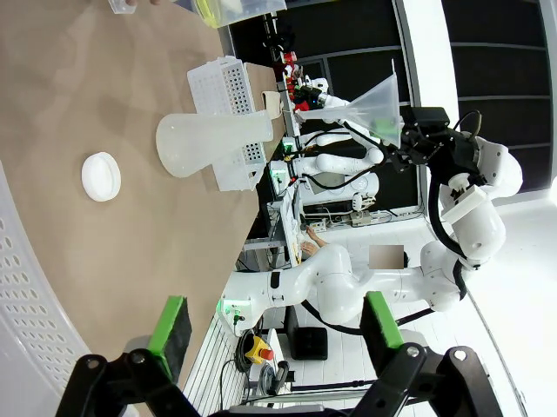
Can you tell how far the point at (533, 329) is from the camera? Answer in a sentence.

That's 219 cm.

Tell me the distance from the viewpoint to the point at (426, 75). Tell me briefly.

354 cm.

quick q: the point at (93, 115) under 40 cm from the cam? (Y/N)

Y

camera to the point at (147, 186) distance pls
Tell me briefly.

Around 40 cm.

